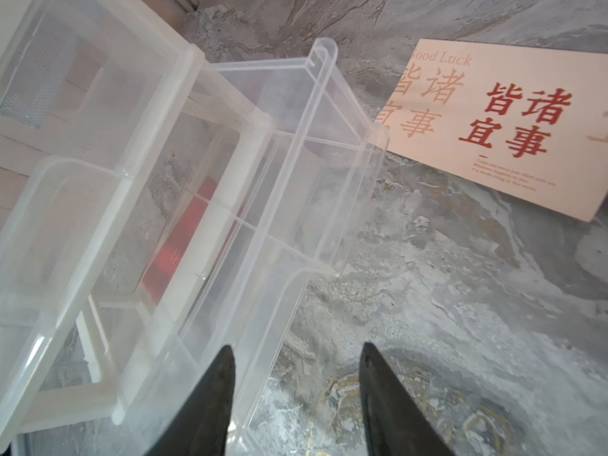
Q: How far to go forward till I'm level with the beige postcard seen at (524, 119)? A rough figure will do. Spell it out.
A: one hundred fifteen millimetres
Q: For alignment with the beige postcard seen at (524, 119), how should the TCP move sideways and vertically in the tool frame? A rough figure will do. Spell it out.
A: right by one hundred thirty-eight millimetres and up by fifty-one millimetres
